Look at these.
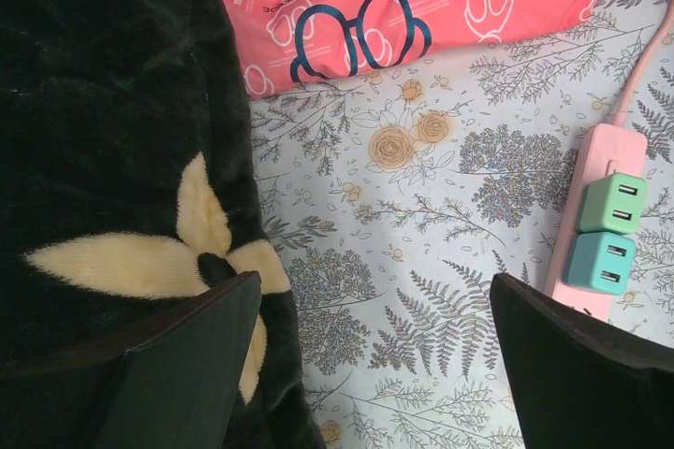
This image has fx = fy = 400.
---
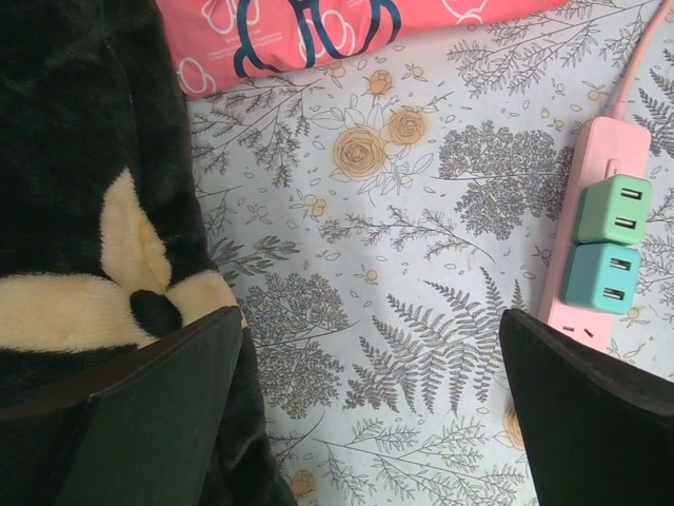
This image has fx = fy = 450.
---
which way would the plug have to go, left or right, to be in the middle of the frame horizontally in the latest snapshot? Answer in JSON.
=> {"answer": "left"}
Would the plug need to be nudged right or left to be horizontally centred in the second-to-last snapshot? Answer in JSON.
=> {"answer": "left"}
